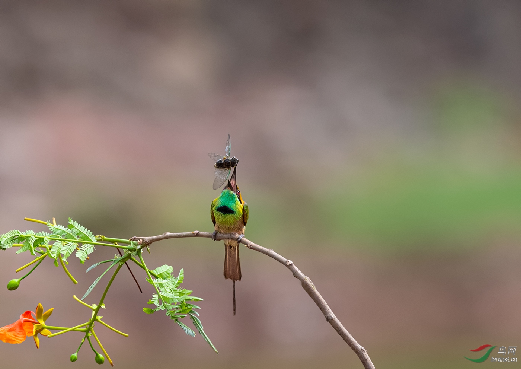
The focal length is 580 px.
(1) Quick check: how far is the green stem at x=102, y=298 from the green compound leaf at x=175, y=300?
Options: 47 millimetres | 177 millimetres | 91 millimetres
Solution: 91 millimetres
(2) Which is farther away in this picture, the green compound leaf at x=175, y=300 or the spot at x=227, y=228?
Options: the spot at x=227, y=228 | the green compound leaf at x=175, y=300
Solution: the spot at x=227, y=228
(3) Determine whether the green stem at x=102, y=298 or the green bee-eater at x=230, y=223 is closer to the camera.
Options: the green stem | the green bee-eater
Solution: the green stem
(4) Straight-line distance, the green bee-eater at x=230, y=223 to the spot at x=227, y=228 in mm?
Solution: 14 millimetres
